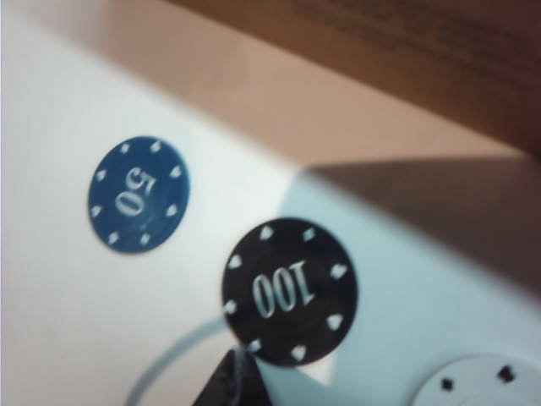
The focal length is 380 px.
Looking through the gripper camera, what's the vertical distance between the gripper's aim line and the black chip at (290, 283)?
8 mm up

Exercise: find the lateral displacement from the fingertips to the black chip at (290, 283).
13 mm to the right

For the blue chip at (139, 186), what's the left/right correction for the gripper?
37 mm to the left

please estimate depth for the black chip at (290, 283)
105 mm

